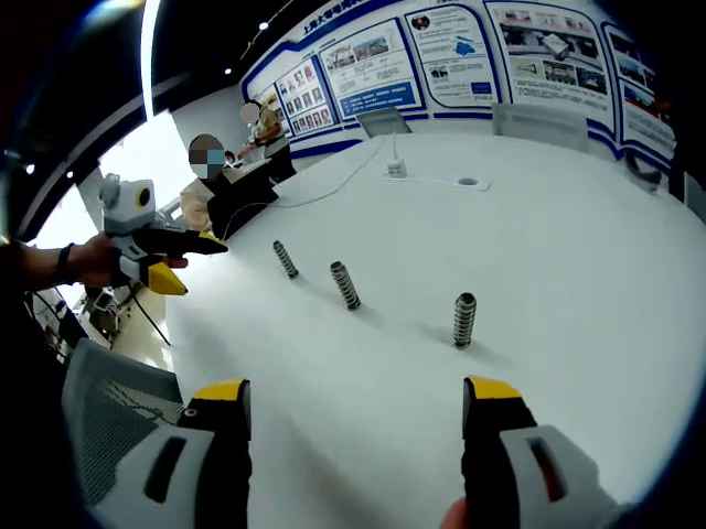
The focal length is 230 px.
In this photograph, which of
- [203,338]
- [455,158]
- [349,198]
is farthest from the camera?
[455,158]

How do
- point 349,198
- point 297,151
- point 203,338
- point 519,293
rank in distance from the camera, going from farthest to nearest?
1. point 297,151
2. point 349,198
3. point 203,338
4. point 519,293

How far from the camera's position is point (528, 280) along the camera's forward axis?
0.664 ft

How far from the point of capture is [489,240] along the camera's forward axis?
0.874 ft

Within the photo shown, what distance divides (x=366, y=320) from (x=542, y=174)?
0.519 m

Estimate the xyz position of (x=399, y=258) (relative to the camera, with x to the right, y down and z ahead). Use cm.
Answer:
(5.3, -1.8, 29.0)

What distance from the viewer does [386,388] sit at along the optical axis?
0.563 ft

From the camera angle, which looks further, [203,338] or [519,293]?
[203,338]

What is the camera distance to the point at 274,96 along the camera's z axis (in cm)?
282.0

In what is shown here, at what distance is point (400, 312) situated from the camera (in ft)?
0.747

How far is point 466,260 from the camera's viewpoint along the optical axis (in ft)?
0.833

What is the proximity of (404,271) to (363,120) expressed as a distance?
1469 millimetres

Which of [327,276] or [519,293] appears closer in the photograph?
[519,293]

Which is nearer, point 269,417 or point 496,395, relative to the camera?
point 496,395

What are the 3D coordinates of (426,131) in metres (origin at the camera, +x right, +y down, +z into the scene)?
(0.694, -1.428, 1.959)

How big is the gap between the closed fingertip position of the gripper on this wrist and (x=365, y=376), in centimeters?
6.6

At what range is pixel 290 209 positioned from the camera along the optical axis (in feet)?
1.791

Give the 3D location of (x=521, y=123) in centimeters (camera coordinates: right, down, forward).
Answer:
(64.9, -59.2, 60.3)

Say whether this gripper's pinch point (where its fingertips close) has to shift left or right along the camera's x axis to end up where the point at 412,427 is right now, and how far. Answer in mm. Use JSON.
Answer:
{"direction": "right", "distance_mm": 36}

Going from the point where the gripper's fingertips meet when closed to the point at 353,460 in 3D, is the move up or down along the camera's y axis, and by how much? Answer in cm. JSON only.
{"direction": "down", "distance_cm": 7.7}

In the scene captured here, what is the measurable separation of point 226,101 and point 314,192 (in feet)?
15.238

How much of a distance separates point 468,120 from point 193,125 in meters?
4.381

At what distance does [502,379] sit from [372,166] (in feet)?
2.077

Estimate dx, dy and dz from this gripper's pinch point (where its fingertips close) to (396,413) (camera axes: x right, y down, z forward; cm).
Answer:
(2.6, 4.7, 2.7)

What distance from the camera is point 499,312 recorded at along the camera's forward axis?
19.0 cm

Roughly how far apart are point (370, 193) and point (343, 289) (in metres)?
0.312

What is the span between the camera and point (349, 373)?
0.192 meters
